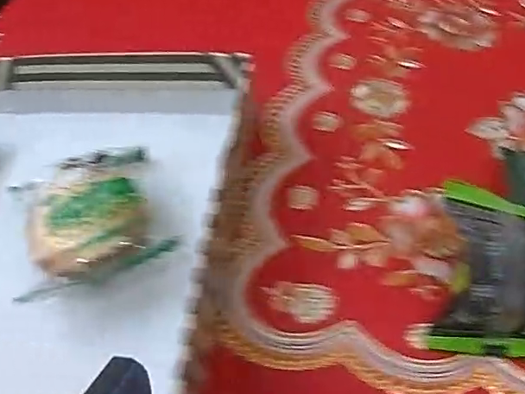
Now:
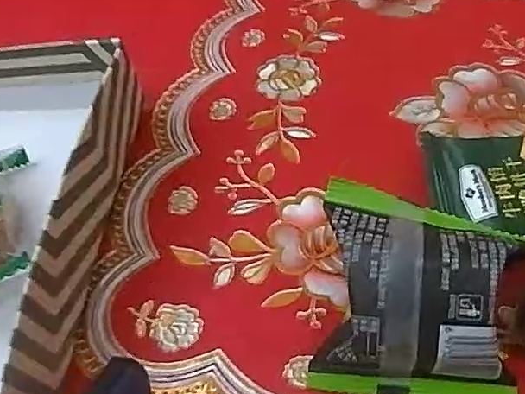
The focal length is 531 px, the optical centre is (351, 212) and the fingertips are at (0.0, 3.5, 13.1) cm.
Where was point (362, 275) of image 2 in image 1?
[482, 253]
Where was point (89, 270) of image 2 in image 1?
[221, 257]
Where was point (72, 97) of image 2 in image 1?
[198, 103]
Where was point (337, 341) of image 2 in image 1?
[450, 310]
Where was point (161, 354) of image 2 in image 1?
[299, 326]
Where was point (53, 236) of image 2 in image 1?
[216, 221]
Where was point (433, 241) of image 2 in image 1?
out of view
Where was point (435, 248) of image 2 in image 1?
out of view
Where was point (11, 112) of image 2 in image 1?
[125, 113]
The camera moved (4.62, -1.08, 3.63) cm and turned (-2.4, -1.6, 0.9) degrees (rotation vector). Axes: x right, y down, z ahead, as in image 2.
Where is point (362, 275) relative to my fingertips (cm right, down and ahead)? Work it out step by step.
Match in image 1: (482, 253)
Lens distortion: small
Without the rotation = (482, 253) rotated by (2.4, 1.6, -0.9) degrees = (498, 229)
Shift in x = 498 - 362 = 136 px
Pixels from centre = 498 - 351 = 147 px
Depth = (focal length * move right - pixels from centre * move ahead) / shift = (531 * 4.62 - 147 * 3.63) / 136 = (2453.22 - 533.61) / 136 = 1919.61 / 136 = 14.1 cm
Right of the camera = (x - centre x) * depth / focal length = (362 - 351) * 14.1 / 531 = 0.3 cm
Down from the camera = (y - centre y) * depth / focal length = (275 - 212) * 14.1 / 531 = 1.7 cm
From the fingertips = (right, down, depth) - fingertips = (0.3, 1.7, 14.1) - (0.0, 3.5, 13.1) = (0.3, -1.8, 1.0) cm
Between the fingers? maybe
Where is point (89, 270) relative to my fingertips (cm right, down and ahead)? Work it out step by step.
Match in image 1: (221, 257)
Lens distortion: too large to triangulate
Depth ≈ 16.2 cm
Right of the camera ≈ -8.8 cm
Down from the camera ≈ 2.0 cm
From the fingertips = (right, down, depth) - fingertips = (-8.8, 2.0, 16.2) - (0.0, 3.5, 13.1) = (-8.8, -1.5, 3.1) cm
Between the fingers? no
